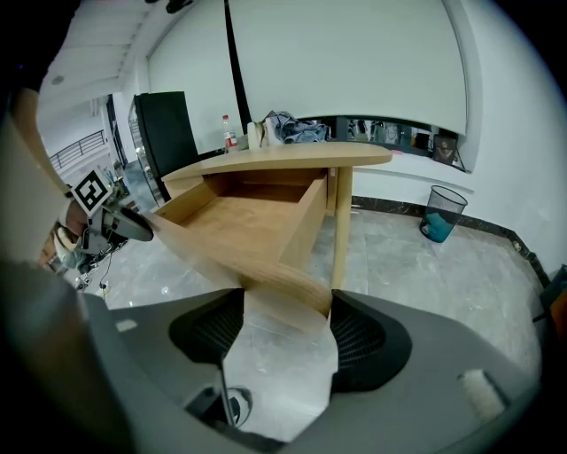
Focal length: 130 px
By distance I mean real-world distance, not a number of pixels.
As the crow flies, the spot at pixel (243, 113) to the spot at pixel (275, 168) is 122.5 centimeters.
The spot at pixel (243, 113) lies at roughly 95.7 centimeters from the camera.
The spot at pixel (390, 236) lies at roughly 62.1 centimeters from the camera.
The distance of the spot at pixel (396, 254) from the spot at pixel (342, 223) is about 47.3 centimeters.
In this image, the depth of the spot at pixel (402, 271) is roughly 44.4 centimeters.
Measured from the camera, the spot at pixel (275, 168) is 21.6 centimeters away.
The estimated depth of the spot at pixel (342, 223) from the camera is 29.7 centimeters.
From the viewpoint of this photo, the spot at pixel (398, 211) is 74.6 centimeters away.
